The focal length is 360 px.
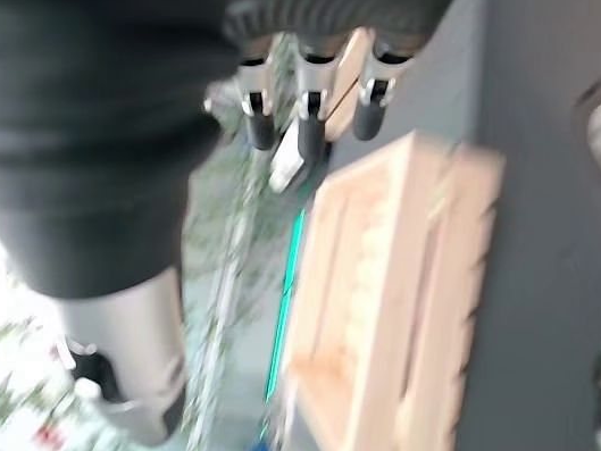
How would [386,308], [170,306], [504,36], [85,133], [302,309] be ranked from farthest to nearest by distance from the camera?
[302,309] > [504,36] > [386,308] > [170,306] > [85,133]

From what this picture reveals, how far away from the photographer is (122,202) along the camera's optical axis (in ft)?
0.19

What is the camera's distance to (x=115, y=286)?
0.217ft

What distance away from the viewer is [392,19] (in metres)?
0.09

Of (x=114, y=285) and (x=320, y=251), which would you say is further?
(x=320, y=251)

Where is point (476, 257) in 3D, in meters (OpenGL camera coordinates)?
(0.174, -0.032, -0.380)

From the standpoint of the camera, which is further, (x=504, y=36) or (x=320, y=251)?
(x=320, y=251)

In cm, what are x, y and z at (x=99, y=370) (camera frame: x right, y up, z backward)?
(-4.5, -3.3, -7.6)

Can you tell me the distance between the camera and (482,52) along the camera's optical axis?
467 millimetres

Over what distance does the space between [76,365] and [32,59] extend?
0.06 metres

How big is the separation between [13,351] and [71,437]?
28.9cm

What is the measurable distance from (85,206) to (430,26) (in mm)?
90

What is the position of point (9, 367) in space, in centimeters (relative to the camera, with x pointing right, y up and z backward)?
(-79.8, -39.1, -90.2)

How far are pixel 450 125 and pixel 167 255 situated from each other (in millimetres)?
507

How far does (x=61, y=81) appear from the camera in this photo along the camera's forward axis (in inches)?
1.79

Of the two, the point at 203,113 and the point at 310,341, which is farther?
the point at 310,341

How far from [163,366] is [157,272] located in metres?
0.03

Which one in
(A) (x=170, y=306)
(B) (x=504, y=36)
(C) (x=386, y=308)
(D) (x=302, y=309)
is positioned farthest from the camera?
(D) (x=302, y=309)

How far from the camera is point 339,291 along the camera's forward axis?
0.66 meters

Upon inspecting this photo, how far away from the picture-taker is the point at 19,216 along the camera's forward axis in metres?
0.05

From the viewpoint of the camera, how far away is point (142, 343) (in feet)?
0.25

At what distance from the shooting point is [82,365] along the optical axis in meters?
0.07

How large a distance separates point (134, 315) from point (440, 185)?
0.35 meters
